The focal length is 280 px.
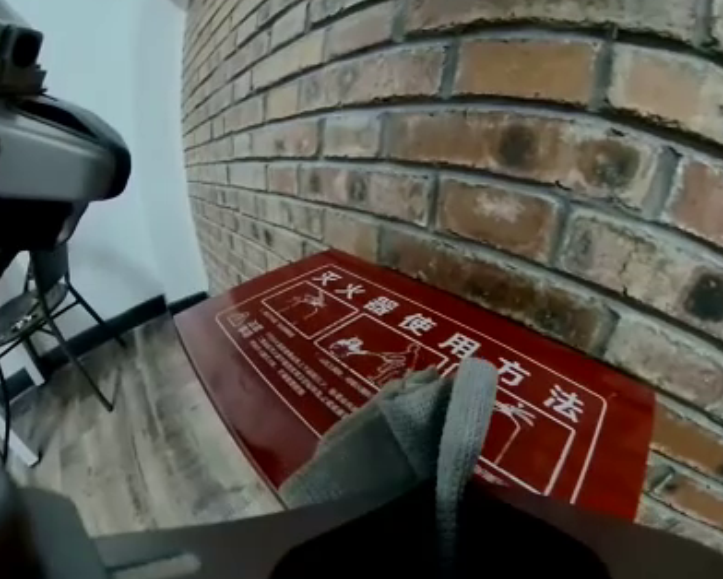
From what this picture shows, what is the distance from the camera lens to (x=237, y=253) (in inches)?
31.48

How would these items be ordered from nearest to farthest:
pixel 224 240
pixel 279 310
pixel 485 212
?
1. pixel 485 212
2. pixel 279 310
3. pixel 224 240

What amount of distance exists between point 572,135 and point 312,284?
24.4cm

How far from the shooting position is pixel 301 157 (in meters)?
0.410

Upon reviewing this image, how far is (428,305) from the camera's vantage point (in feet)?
0.727

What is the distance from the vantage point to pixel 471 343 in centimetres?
17.4

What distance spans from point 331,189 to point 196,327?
0.230 meters

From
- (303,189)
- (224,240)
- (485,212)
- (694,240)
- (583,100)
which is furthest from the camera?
(224,240)

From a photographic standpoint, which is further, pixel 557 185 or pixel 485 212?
pixel 485 212

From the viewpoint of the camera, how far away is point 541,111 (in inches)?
6.24

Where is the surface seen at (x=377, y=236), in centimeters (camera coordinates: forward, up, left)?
(32.9, 6.1, -1.7)

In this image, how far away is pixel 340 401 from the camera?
0.149 meters

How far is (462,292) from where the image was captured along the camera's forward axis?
0.254 metres

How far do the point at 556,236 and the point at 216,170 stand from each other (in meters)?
0.840

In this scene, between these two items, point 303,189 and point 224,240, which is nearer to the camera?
point 303,189

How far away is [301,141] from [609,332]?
1.430ft

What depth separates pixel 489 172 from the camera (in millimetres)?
203

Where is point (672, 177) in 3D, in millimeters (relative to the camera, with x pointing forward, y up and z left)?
(100, 82, -177)

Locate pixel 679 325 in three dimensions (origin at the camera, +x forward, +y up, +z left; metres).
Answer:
(0.107, -0.013, -0.208)

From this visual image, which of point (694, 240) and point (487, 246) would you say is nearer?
point (694, 240)

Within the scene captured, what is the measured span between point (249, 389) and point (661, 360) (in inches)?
11.20

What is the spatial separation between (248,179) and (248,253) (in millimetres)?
192

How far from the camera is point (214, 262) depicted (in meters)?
1.078
